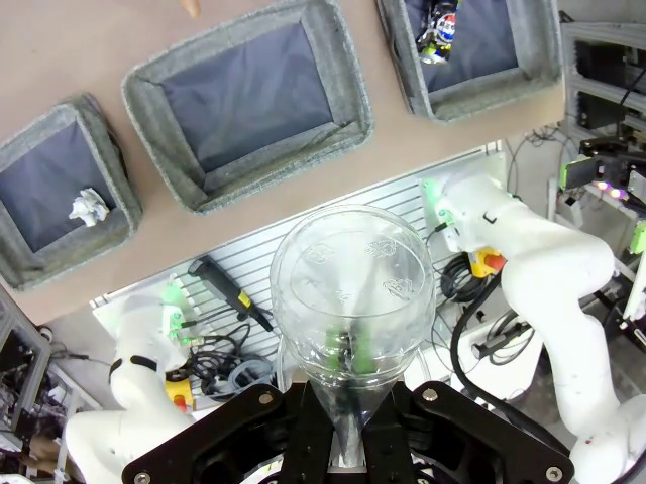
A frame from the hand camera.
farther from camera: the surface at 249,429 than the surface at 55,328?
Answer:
No.
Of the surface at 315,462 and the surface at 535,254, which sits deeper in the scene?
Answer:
The surface at 535,254.
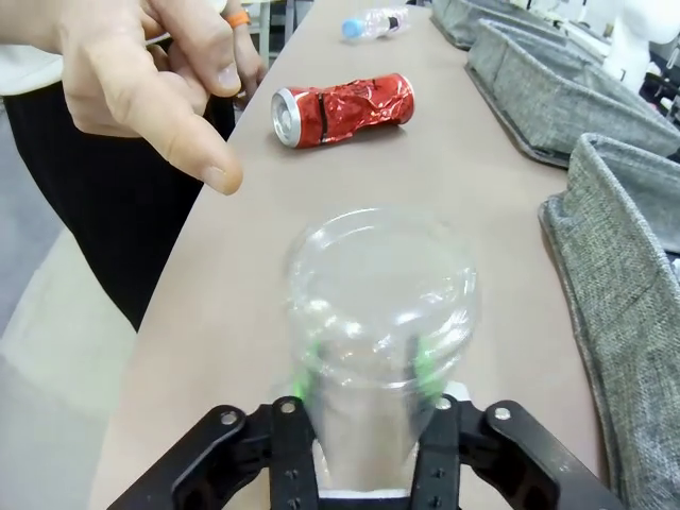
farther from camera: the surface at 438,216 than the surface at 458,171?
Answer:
No.
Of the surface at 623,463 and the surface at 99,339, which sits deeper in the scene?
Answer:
The surface at 99,339.
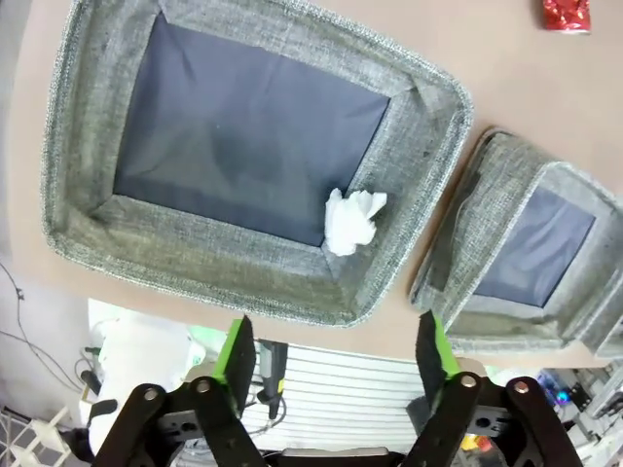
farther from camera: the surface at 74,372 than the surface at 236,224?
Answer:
Yes.
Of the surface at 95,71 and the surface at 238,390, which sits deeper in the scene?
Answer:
The surface at 95,71.
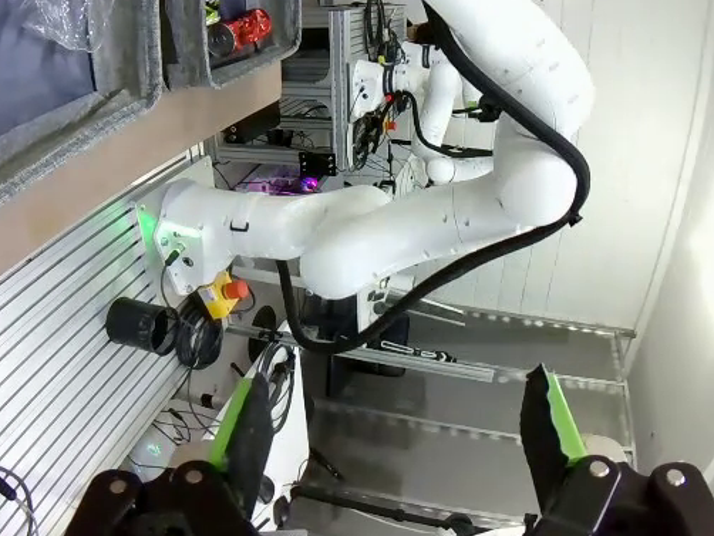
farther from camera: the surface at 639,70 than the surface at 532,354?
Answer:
No.
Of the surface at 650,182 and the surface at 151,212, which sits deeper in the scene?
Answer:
The surface at 650,182.
